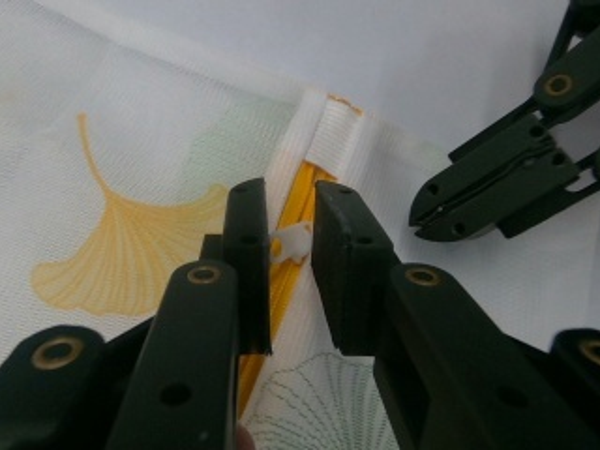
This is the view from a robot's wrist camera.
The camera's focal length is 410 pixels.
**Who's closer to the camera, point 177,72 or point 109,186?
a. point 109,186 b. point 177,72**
a

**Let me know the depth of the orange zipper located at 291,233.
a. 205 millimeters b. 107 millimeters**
b

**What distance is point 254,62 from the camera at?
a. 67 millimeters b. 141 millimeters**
b

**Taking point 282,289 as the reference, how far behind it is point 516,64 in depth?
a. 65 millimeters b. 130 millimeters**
a

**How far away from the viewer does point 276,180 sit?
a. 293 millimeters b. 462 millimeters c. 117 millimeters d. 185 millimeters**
c

